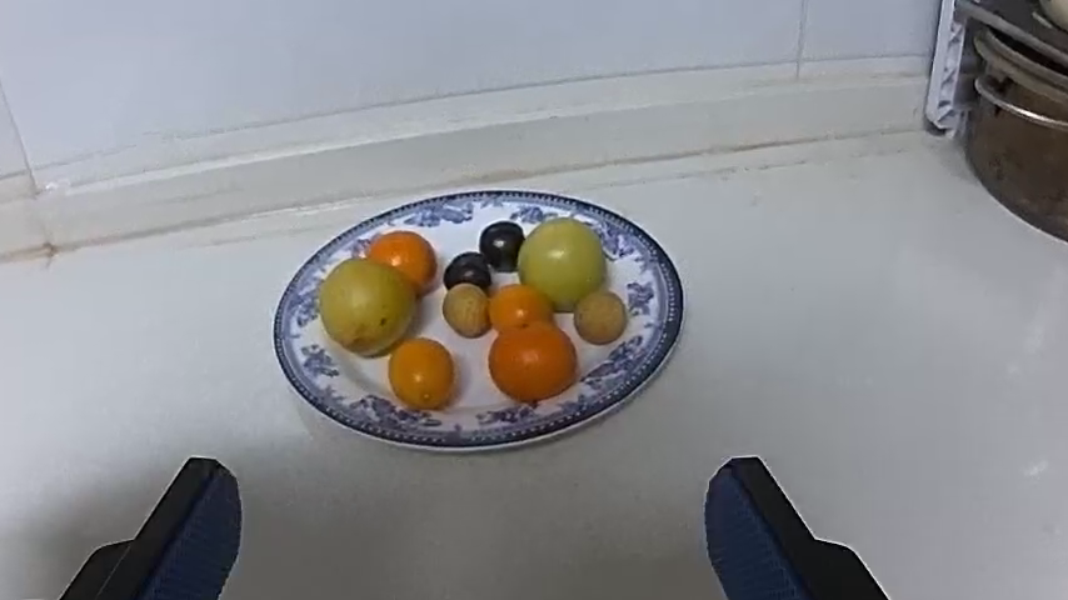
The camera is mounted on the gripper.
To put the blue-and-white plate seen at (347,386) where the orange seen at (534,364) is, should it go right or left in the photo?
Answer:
Right.
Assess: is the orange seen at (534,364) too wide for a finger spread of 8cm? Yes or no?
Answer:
No.
